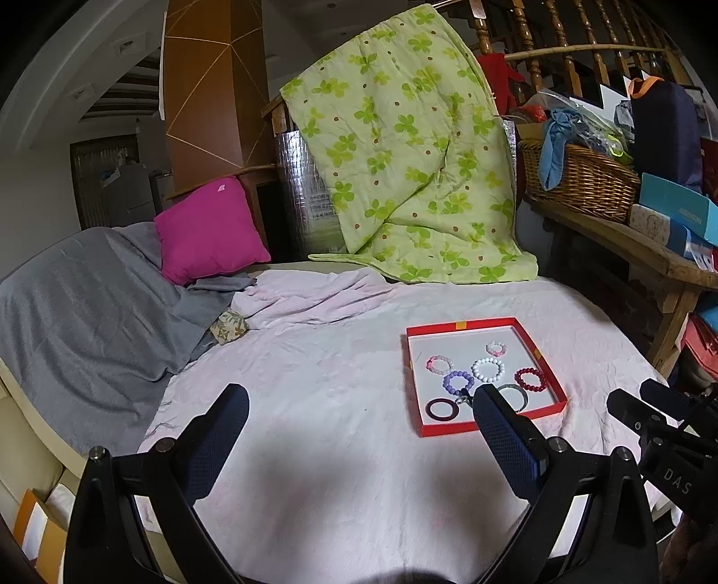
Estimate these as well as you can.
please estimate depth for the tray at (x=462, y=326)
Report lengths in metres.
about 0.592 m
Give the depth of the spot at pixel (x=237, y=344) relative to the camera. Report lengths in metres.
about 0.698 m
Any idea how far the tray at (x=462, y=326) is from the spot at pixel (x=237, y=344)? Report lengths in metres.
about 0.579 m
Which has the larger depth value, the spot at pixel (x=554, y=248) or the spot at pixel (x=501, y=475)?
the spot at pixel (x=554, y=248)
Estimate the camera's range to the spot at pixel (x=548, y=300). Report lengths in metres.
about 0.677 m
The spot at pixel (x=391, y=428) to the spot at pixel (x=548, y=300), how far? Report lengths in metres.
about 0.611 m
